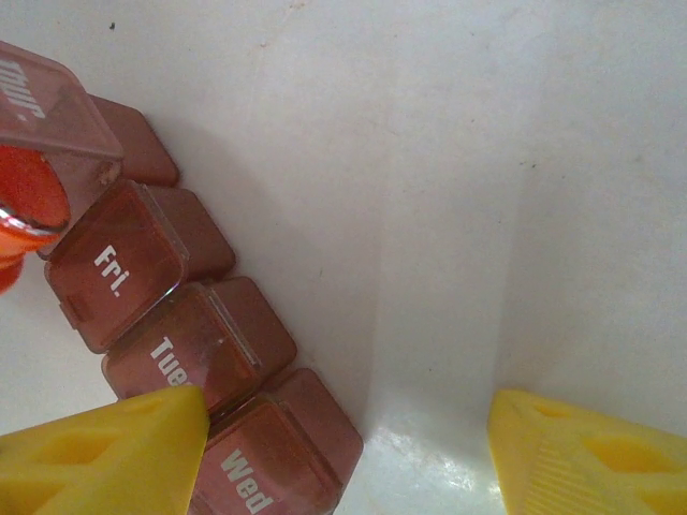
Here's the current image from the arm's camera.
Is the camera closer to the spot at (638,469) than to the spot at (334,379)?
Yes.
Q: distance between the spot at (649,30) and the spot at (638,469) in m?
0.078 m.
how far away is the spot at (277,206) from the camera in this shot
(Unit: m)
0.109 m.
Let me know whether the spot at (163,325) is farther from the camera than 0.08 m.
Yes.
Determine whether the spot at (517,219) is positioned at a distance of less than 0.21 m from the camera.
Yes.
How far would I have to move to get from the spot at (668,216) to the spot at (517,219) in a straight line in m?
0.027 m.
